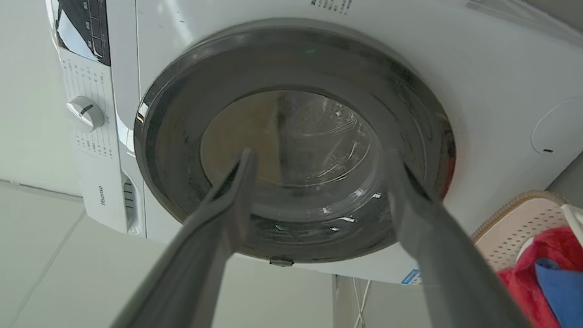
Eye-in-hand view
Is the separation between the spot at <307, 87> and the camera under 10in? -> no
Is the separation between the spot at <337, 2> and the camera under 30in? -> yes
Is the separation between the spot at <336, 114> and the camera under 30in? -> yes
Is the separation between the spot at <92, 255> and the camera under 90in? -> yes
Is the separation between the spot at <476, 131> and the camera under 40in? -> yes
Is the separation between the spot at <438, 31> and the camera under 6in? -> no
